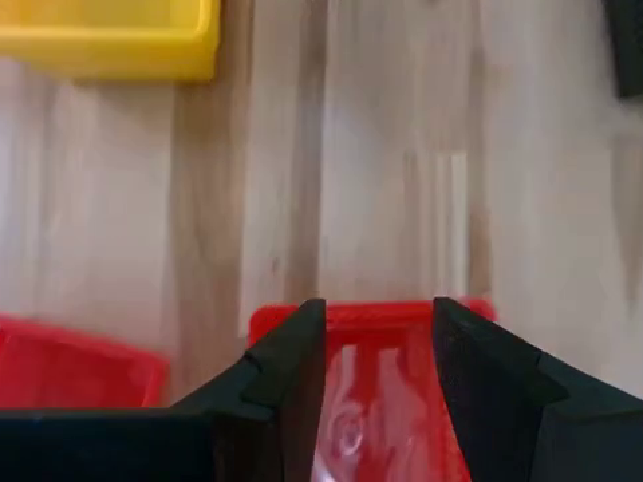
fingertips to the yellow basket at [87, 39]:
4.8 inches left, 3.0 inches up, 4.4 inches forward
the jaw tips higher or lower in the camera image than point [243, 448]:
higher
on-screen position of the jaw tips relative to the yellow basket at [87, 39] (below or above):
below
